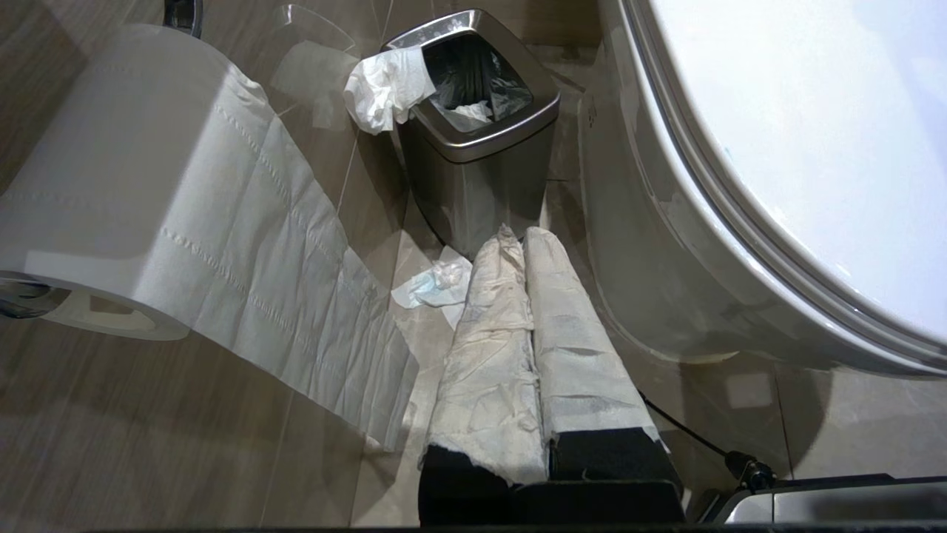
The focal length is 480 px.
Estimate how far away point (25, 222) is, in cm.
13.5
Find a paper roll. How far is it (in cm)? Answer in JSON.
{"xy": [112, 184], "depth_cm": 14.7}
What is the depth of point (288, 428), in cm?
45.7
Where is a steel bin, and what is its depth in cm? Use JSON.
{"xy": [473, 133], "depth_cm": 55.9}
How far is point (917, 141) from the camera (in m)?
0.35
